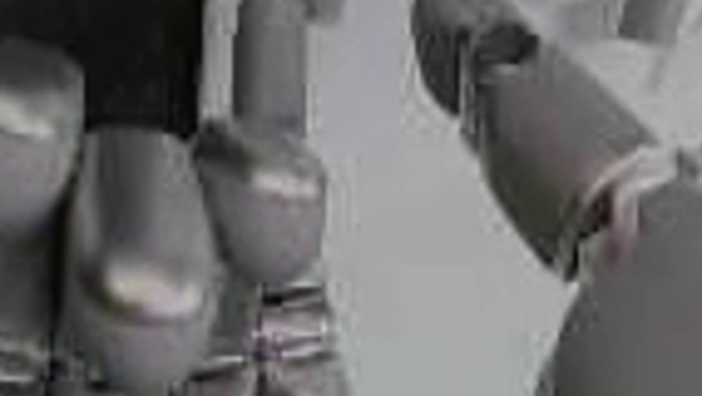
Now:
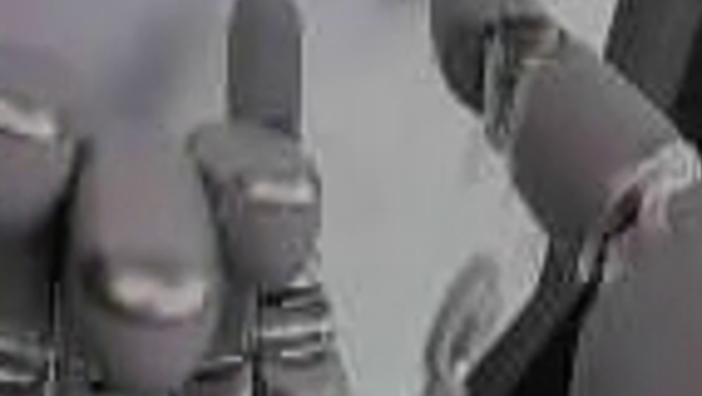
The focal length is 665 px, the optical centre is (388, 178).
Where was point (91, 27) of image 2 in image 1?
out of view
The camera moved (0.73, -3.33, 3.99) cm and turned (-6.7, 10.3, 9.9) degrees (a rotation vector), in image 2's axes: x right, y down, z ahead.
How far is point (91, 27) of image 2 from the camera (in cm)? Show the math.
In image 1: out of view, so can't triangulate
Depth by eye ≈ 12.3 cm
